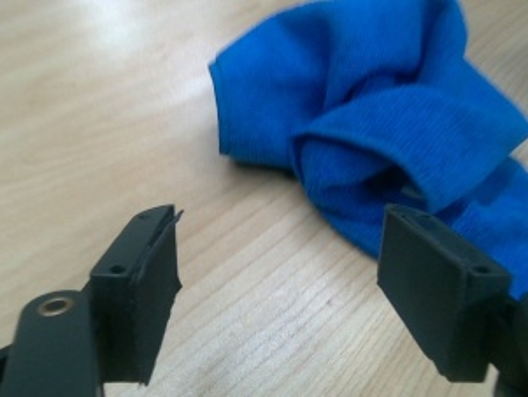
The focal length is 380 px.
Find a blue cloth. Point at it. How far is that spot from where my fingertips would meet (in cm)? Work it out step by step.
Where the fingertips would meet: at (271, 236), depth ≈ 11.4 cm
Blue cloth: at (358, 106), depth ≈ 17.0 cm
Ahead = object depth − fingertip depth = 17.0 − 11.4 = 5.6 cm
Right of the fingertips ≈ 4.4 cm
Down from the fingertips ≈ -5.4 cm
Distance = √(ahead² + right² + down²) = √(5.6² + 4.4² + (-5.4)²) = 8.9 cm
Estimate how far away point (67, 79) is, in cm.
26.0
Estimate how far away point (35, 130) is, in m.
0.229
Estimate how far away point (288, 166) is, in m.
0.198
